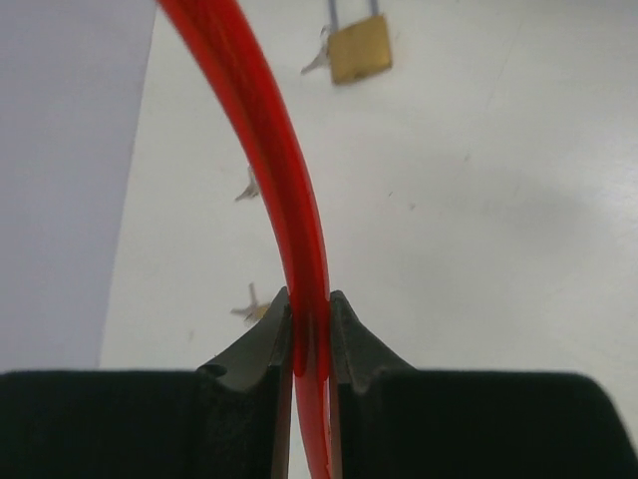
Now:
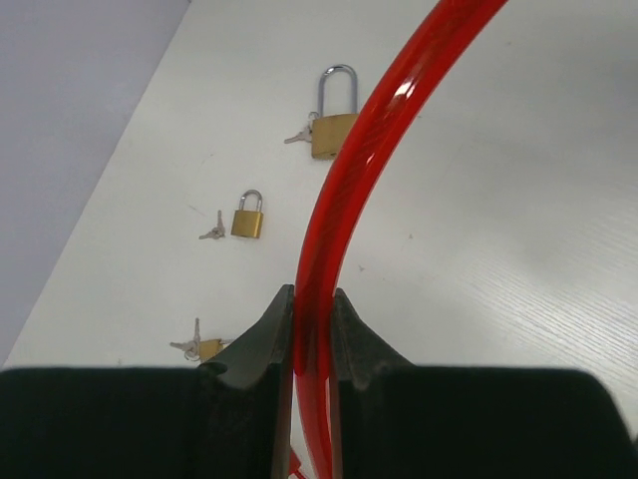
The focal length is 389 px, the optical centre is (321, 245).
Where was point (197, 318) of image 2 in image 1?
[251, 283]
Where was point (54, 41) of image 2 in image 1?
[37, 19]
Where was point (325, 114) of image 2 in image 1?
[340, 26]
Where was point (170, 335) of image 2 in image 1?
[231, 304]
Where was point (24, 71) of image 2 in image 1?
[20, 61]
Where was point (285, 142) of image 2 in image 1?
[302, 73]
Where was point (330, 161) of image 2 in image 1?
[356, 84]
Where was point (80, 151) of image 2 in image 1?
[103, 132]
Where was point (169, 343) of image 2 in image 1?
[231, 311]
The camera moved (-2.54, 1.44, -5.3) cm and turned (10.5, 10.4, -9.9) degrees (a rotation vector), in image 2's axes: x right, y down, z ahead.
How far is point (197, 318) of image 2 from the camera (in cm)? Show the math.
In image 1: (251, 283)
Lens distortion: small
Corrected for the turn = (251, 283) rotated by (-10.5, -10.4, 9.9) degrees = (159, 341)
Shift in x = 159 - 197 = -38 px
Pixels from centre = 159 - 321 = -162 px
Depth = (focal length * move right - pixels from centre * move ahead) / shift = (389 * (-2.54) - (-162) * (-5.3)) / (-38) = (-988.06 - 858.6) / (-38) = -1846.66 / (-38) = 48.6 cm
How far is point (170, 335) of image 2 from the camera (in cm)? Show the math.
In image 1: (231, 304)
Lens distortion: small
Corrected for the turn = (231, 304) rotated by (-10.5, -10.4, 9.9) degrees = (130, 361)
Shift in x = 130 - 170 = -40 px
Pixels from centre = 130 - 321 = -191 px
Depth = (focal length * move right - pixels from centre * move ahead) / shift = (389 * (-2.54) - (-191) * (-5.3)) / (-40) = (-988.06 - 1012.3) / (-40) = -2000.36 / (-40) = 50.0 cm
